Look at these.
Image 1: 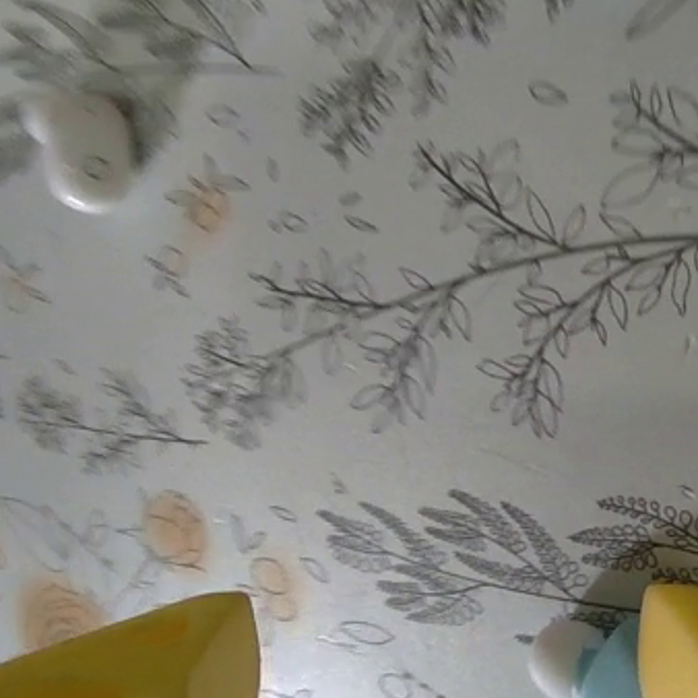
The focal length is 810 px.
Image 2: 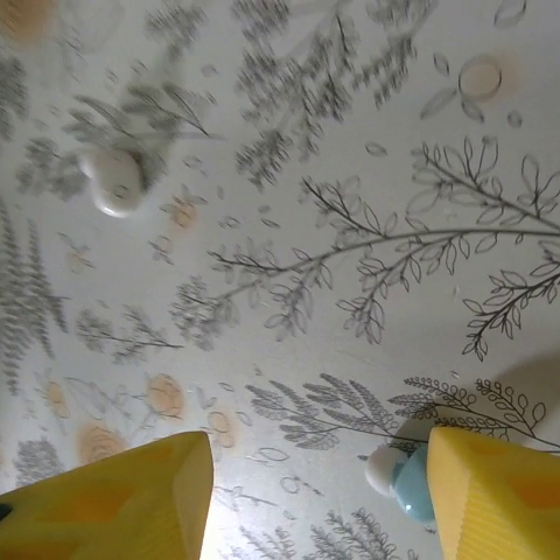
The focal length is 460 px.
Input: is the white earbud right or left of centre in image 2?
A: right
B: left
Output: B
